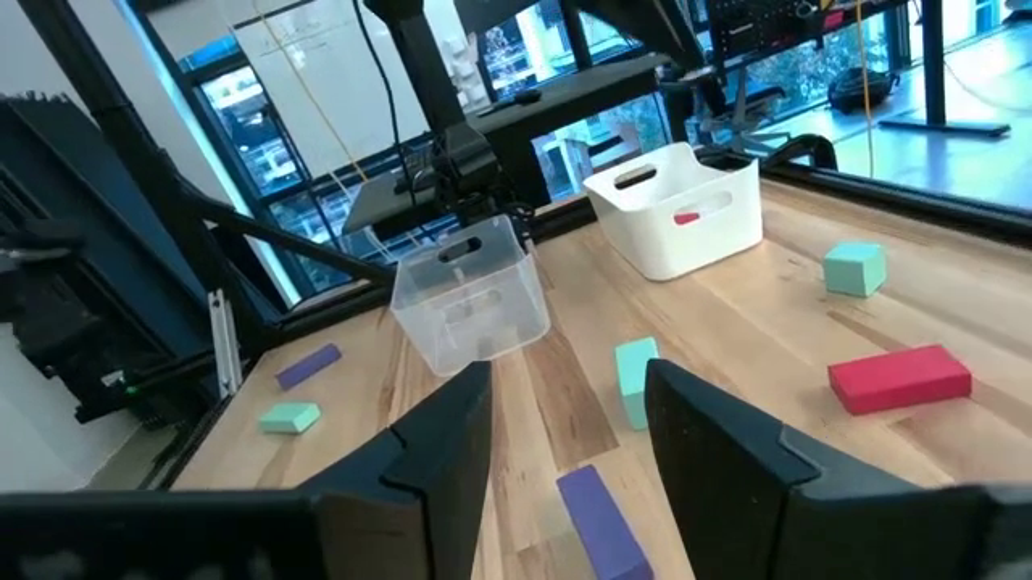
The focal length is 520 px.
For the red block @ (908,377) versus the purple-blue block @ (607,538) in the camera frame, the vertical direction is up.
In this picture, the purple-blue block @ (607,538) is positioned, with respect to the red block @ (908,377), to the left.
